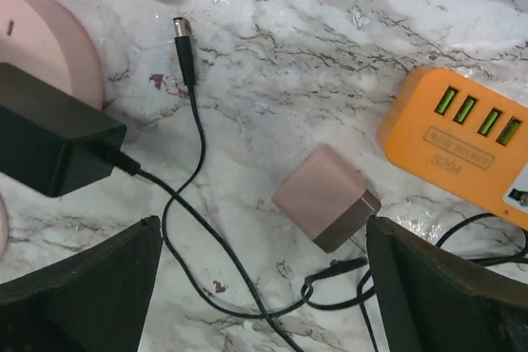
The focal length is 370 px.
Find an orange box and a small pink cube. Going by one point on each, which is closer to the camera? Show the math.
Orange box: at (468, 139), depth: about 16.9 cm
Small pink cube: at (325, 197), depth: about 19.2 cm
Comparison: 16.9 < 19.2
Closer: orange box
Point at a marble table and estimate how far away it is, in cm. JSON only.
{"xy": [430, 5], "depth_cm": 18.4}
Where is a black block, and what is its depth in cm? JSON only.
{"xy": [40, 128], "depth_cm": 15.4}
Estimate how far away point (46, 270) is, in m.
0.09
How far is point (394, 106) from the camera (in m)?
0.19
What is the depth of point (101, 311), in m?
0.10
